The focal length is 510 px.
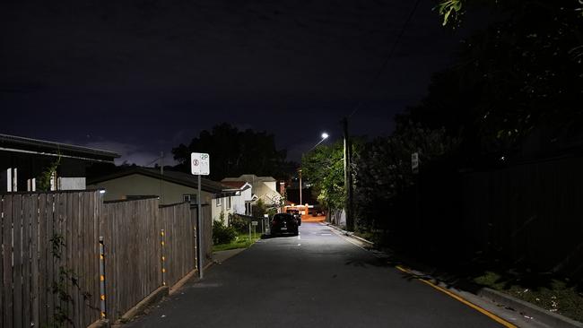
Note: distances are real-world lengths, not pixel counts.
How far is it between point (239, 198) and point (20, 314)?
4609 cm

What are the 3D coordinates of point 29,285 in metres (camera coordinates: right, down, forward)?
(-2.84, 1.31, 5.50)

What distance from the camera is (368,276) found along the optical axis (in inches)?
495

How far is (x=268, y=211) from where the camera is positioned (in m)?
58.4

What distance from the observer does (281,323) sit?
24.9 feet

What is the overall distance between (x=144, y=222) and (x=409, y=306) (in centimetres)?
498

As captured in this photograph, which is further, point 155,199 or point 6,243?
point 155,199

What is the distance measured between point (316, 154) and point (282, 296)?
142 ft

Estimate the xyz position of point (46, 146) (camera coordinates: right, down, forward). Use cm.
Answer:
(-462, -33, 959)

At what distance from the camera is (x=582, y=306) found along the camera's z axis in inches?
307

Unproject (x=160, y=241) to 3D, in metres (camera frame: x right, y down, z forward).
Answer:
(-2.66, 1.57, 10.30)

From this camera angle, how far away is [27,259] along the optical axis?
5492 mm

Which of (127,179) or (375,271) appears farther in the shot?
(127,179)

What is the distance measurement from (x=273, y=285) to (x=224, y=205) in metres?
26.0

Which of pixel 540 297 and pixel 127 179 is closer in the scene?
pixel 540 297

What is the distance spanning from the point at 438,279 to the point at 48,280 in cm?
885

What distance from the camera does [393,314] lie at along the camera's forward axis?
26.8ft

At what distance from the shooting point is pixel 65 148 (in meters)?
10.4

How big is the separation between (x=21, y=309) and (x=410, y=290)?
734 centimetres

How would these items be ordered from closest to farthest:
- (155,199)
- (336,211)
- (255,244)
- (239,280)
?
(155,199) → (239,280) → (255,244) → (336,211)

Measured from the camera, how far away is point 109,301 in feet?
24.6

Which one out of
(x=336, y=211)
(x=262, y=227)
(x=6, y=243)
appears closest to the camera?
(x=6, y=243)

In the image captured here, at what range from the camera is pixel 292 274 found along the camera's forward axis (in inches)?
520
